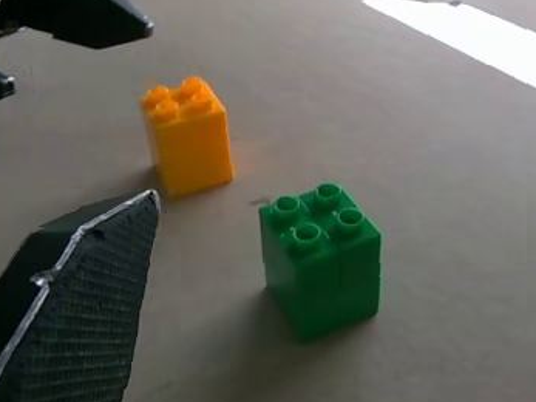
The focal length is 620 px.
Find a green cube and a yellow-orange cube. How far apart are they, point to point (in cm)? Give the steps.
Green cube: at (320, 243), depth ≈ 18.8 cm
Yellow-orange cube: at (186, 115), depth ≈ 25.4 cm
Difference across the image ≈ 6.9 cm
Depth difference = 25.4 − 18.8 = 6.6 cm
Total distance = √(difference across the image² + depth difference²) = √(6.9² + 6.6²) = 9.5 cm
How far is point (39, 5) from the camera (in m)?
0.26
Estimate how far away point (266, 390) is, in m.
0.19
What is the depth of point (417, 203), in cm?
25.6
